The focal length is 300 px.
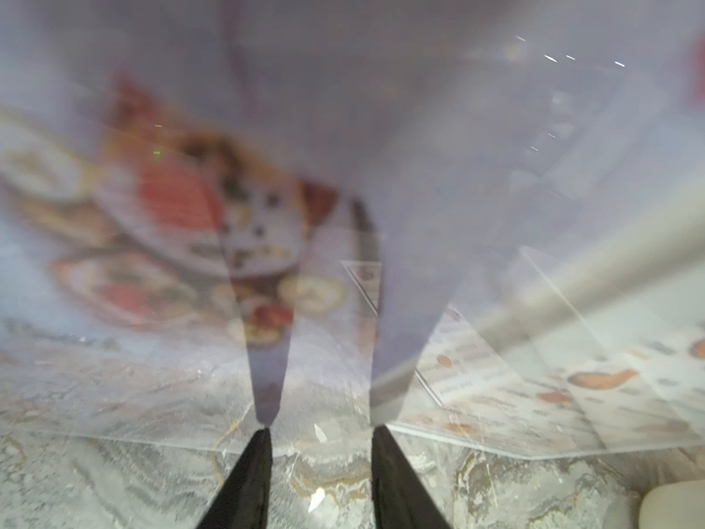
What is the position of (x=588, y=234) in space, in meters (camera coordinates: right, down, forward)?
(0.050, -0.006, 0.069)

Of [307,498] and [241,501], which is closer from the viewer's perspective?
[241,501]

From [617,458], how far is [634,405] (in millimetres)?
222

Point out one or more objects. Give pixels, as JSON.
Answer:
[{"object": "lilac SPECIAL MENU", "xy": [162, 206]}]

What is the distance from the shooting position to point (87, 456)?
130 mm

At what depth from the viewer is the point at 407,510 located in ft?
0.205

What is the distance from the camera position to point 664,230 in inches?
2.66

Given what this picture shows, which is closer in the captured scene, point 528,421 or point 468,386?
point 468,386

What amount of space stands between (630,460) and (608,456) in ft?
0.098

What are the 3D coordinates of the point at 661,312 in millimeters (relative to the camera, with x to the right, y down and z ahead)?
(79, 12, 86)

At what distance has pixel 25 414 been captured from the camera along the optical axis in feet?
0.393

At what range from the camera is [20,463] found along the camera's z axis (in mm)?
119

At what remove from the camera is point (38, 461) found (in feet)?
0.400

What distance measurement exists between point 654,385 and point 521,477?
161mm

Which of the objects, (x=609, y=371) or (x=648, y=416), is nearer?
(x=609, y=371)

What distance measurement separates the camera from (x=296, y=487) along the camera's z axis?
0.548 ft

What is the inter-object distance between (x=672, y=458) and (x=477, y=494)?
245 mm

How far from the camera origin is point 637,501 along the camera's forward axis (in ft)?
0.925
